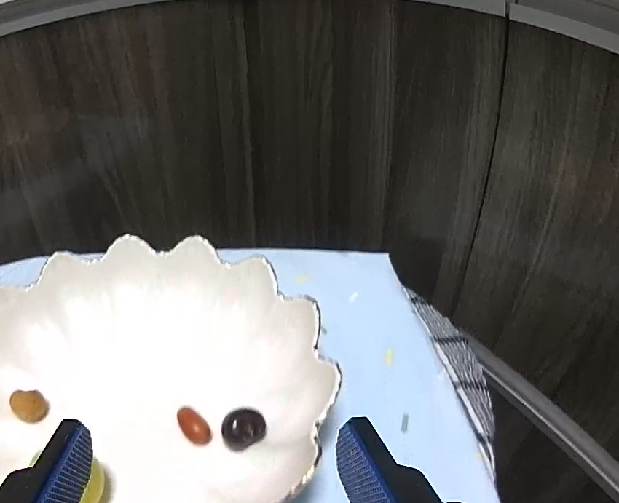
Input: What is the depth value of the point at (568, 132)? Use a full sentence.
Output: In this image, the depth of the point at (568, 132) is roughly 296 mm.
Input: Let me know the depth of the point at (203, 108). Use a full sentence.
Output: In camera coordinates, the point at (203, 108) has a depth of 590 mm.
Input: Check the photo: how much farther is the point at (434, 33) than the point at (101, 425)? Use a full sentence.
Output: Relative to the camera, the point at (434, 33) is deeper than the point at (101, 425) by 79 mm.
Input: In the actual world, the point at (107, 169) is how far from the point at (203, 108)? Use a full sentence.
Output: Between the point at (107, 169) and the point at (203, 108), the distance is 158 mm.
